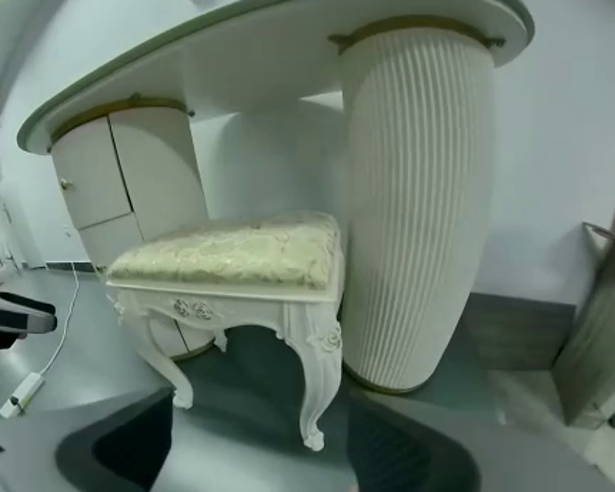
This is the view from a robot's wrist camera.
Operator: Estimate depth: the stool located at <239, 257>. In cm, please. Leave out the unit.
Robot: 22
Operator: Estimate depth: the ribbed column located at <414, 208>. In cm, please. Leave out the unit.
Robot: 35
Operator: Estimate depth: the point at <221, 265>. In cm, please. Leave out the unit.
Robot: 22
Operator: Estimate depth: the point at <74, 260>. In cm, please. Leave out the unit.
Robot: 134
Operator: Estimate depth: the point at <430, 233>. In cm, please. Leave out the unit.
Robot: 35
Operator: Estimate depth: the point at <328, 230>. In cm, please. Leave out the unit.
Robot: 31
